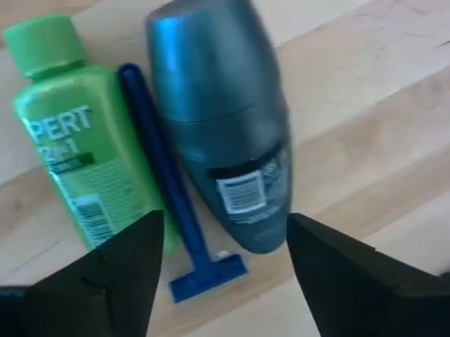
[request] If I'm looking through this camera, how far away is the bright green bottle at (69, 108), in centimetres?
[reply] ~9.9 cm
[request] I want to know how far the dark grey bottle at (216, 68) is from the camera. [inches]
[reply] ~3.5 in
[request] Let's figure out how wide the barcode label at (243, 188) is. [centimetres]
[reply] ~1.6 cm
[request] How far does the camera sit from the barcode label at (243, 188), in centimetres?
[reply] ~11.4 cm
